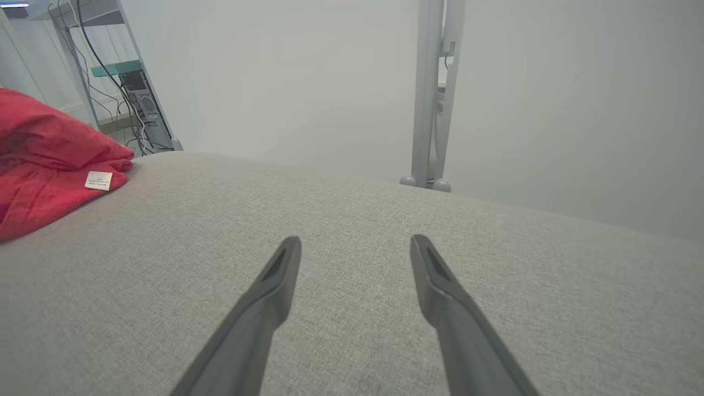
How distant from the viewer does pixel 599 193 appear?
1.514ft

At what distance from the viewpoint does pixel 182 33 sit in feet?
2.468

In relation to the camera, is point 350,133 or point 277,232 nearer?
point 277,232

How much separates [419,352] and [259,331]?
108 millimetres

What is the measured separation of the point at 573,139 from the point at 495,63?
18.2 centimetres

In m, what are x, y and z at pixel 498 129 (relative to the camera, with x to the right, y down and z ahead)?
(0.273, -0.167, 0.498)

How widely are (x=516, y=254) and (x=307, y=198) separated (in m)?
0.210

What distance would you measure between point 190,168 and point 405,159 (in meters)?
0.426

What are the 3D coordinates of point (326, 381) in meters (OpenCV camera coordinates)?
(-0.013, 0.084, 0.139)

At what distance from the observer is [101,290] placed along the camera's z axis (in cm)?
20.7

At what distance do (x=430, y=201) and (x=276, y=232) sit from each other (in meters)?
0.164

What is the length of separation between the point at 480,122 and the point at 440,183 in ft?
0.500

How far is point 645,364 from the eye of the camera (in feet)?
0.444

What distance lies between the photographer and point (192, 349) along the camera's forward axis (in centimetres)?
16.0

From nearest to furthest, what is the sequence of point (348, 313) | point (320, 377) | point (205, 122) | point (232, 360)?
point (232, 360) → point (320, 377) → point (348, 313) → point (205, 122)

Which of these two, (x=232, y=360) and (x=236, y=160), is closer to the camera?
(x=232, y=360)

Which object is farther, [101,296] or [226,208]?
[226,208]

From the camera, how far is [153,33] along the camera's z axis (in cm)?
81.0

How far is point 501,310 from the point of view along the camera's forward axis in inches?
6.63

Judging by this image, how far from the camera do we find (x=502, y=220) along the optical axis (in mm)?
260

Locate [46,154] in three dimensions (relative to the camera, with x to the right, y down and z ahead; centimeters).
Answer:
(-37.0, -7.9, 31.4)

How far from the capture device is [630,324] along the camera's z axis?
0.511 feet

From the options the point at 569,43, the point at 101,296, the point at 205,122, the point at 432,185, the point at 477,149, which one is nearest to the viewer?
the point at 101,296
